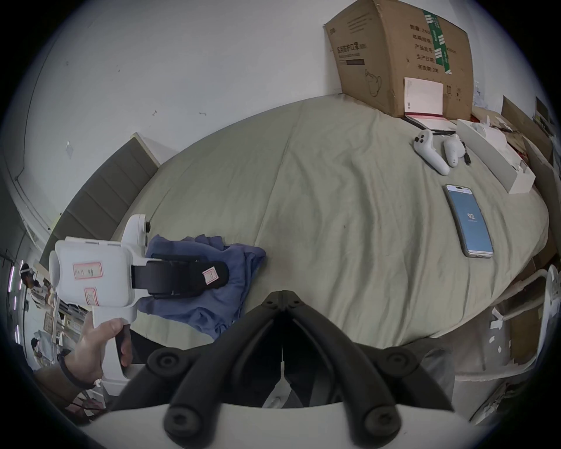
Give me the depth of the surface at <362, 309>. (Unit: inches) That's 6.2 inches.
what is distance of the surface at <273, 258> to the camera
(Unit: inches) 9.3 inches or so.
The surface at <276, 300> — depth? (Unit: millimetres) Roughly 95 millimetres.
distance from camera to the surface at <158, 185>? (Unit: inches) Roughly 27.6 inches.
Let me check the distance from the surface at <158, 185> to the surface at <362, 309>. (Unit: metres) It's about 0.957 metres.
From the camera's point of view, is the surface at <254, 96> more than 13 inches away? Yes.
